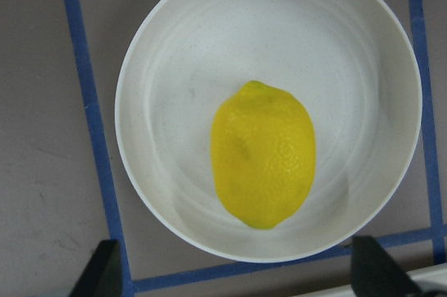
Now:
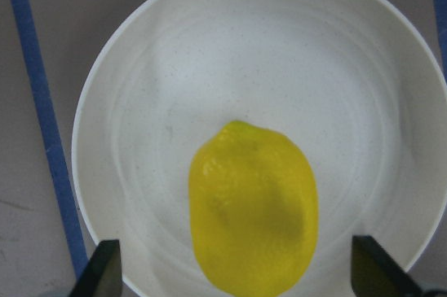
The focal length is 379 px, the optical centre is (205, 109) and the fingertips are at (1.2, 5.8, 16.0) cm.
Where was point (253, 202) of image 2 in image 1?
[269, 141]
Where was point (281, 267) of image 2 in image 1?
[287, 193]
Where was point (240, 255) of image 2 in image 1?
[257, 183]
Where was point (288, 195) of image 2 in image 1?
[296, 137]
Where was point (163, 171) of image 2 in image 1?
[185, 127]
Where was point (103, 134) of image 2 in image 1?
[138, 93]
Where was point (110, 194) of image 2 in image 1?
[142, 144]
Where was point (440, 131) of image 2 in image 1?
[410, 99]
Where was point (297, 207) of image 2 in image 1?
[302, 147]
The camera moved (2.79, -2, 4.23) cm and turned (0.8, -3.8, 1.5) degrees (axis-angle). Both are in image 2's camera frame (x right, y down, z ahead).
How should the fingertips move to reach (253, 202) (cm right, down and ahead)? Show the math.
In image 1: (269, 141)
Lens distortion: small
Corrected for the turn = (269, 141) rotated by (-0.8, 3.8, -1.5) degrees = (296, 145)
Disparity in y = 145 - 202 = -57 px
Pixels from centre = 145 - 109 = 36 px
Depth = (focal length · move down - pixels from centre · move ahead) / disparity = (379 · (-2) - 36 · 4.23) / (-57) = (-758 - 152.28) / (-57) = -910.28 / (-57) = 16.0 cm
Right of the camera = (x - centre x) · depth / focal length = (253 - 205) · 16.0 / 379 = 2.0 cm
Down from the camera = (y - centre y) · depth / focal length = (202 - 109) · 16.0 / 379 = 3.9 cm
From the fingertips = (right, down, depth) - fingertips = (2.0, 3.9, 16.0) - (1.2, 5.8, 16.0) = (0.8, -1.9, 0.0) cm
Is that point where the fingertips would close? no
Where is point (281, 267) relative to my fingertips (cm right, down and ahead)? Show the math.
In image 1: (287, 193)
Lens distortion: small
Corrected for the turn = (287, 193) rotated by (-0.8, 3.8, -1.5) degrees = (316, 197)
Disparity in y = 197 - 267 = -70 px
Pixels from centre = 197 - 109 = 88 px
Depth = (focal length · move down - pixels from centre · move ahead) / disparity = (379 · (-2) - 88 · 4.23) / (-70) = (-758 - 372.24) / (-70) = -1130.24 / (-70) = 16.1 cm
Right of the camera = (x - centre x) · depth / focal length = (281 - 205) · 16.1 / 379 = 3.2 cm
Down from the camera = (y - centre y) · depth / focal length = (267 - 109) · 16.1 / 379 = 6.7 cm
From the fingertips = (right, down, depth) - fingertips = (3.2, 6.7, 16.1) - (1.2, 5.8, 16.0) = (2.0, 0.9, 0.1) cm
Is that point where the fingertips would close? maybe
